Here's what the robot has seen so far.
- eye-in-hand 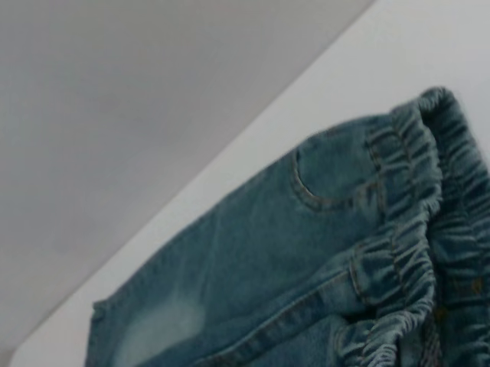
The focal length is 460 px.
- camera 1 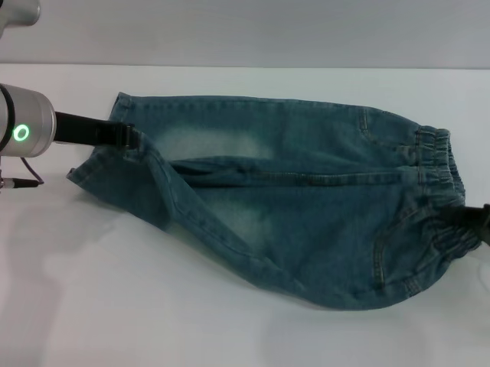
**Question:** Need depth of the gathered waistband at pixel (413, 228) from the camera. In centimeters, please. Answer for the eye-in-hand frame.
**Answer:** Around 24.1cm.

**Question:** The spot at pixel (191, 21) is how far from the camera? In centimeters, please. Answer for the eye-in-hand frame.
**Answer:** Looks like 39.8cm.

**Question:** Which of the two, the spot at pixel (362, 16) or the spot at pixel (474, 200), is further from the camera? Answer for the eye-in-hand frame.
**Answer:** The spot at pixel (362, 16), I'd say.

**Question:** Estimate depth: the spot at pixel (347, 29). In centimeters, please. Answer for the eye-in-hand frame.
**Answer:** About 42.7cm from the camera.

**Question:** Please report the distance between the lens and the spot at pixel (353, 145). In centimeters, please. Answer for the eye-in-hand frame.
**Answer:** Roughly 32.1cm.

